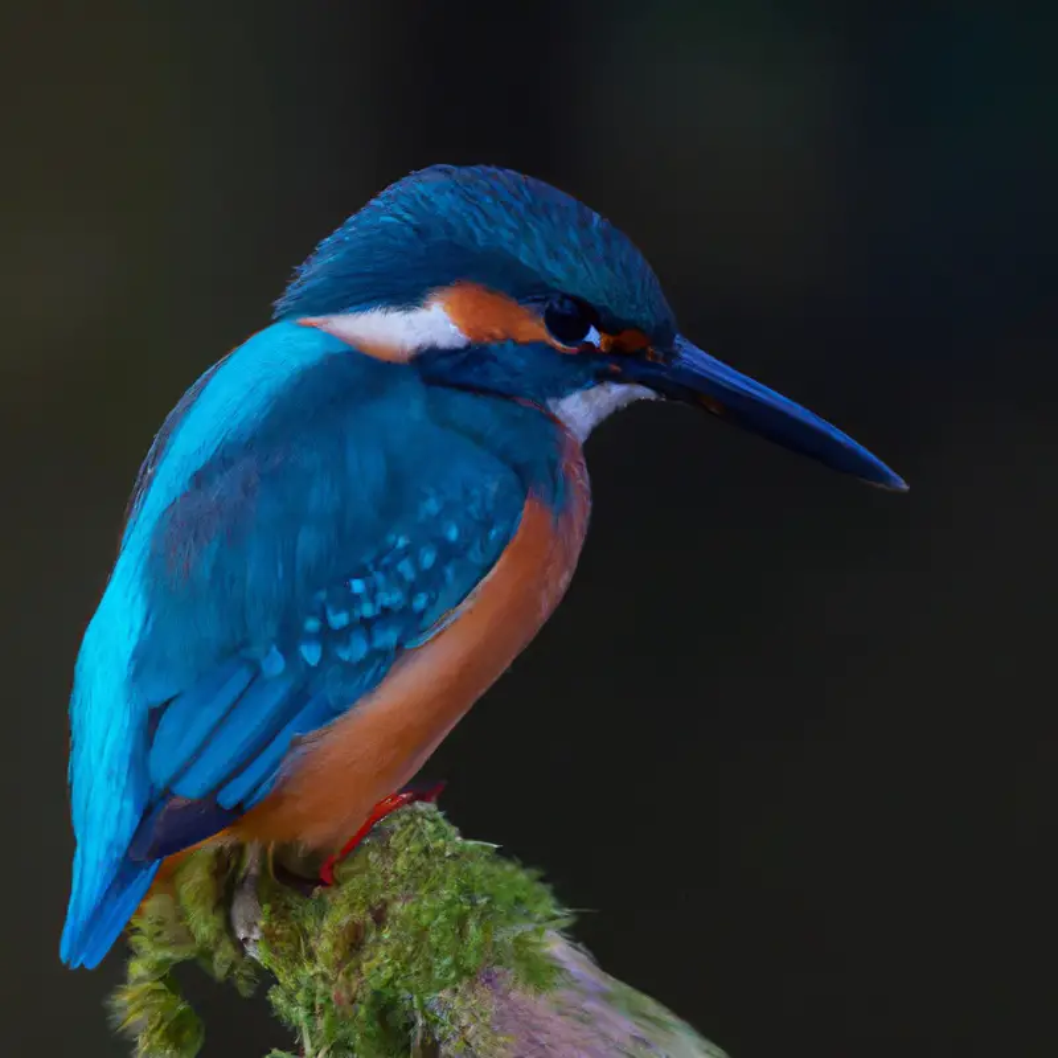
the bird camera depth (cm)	30.2
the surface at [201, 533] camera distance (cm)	29.7
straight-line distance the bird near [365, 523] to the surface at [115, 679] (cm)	3.8
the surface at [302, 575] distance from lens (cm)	29.7
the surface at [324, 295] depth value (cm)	31.6
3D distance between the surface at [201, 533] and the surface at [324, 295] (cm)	4.0
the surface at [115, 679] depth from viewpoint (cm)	29.5
